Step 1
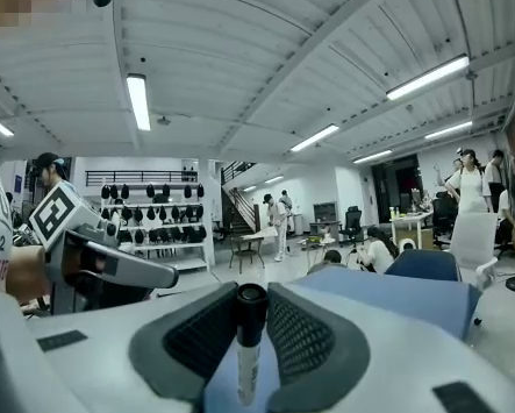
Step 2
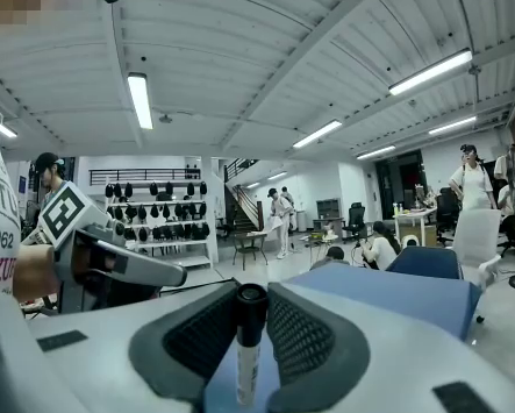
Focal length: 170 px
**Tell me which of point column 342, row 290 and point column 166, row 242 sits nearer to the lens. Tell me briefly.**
Point column 342, row 290.

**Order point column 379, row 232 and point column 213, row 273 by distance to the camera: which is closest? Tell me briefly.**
Point column 379, row 232 is nearer.

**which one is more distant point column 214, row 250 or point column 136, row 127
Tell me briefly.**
The more distant is point column 214, row 250.

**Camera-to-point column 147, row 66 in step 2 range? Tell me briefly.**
Close to 4.8 feet.

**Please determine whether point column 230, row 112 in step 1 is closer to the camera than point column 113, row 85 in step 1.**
No

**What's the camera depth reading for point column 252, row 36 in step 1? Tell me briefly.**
Its depth is about 4.3 feet.

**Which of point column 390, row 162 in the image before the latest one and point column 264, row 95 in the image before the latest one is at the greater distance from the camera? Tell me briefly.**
Point column 390, row 162 in the image before the latest one is further away.

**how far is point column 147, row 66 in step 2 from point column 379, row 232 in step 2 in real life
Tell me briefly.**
Somewhere around 10.8 feet.

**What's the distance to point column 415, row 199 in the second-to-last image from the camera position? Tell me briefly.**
Close to 10.6 feet.

